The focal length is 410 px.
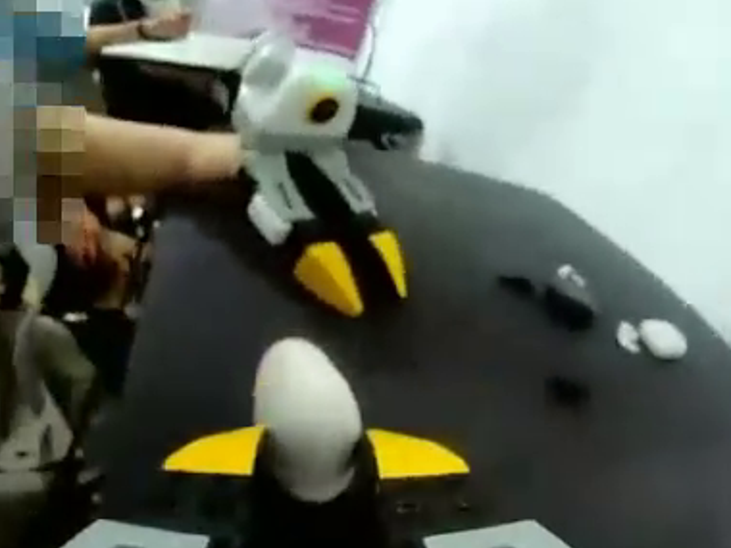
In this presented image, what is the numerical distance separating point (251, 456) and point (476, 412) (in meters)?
0.146

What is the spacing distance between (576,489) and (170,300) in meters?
0.244

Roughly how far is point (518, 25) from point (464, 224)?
30.42 inches

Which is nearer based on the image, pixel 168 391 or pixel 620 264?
pixel 168 391

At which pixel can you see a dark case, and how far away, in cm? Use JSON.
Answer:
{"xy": [568, 300], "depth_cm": 32.7}

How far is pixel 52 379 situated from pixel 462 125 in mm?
1170

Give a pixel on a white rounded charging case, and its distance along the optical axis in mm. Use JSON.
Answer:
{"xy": [310, 410], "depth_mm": 108}

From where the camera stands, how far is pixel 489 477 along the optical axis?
16.7cm

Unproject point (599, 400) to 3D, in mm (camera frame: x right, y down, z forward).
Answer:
(161, 88, 237)

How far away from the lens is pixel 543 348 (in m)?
0.277

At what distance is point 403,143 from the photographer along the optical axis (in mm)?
1392

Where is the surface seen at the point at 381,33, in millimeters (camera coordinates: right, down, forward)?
(108, -1170, 1748)

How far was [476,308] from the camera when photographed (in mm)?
302

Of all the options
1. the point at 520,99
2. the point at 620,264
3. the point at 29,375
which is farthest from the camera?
the point at 520,99

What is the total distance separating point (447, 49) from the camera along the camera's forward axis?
1.212 meters

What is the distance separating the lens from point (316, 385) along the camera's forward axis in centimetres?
11.4

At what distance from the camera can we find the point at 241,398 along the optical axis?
17.1 cm

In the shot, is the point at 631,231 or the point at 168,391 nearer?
the point at 168,391

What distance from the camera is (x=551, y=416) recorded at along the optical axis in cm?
21.4
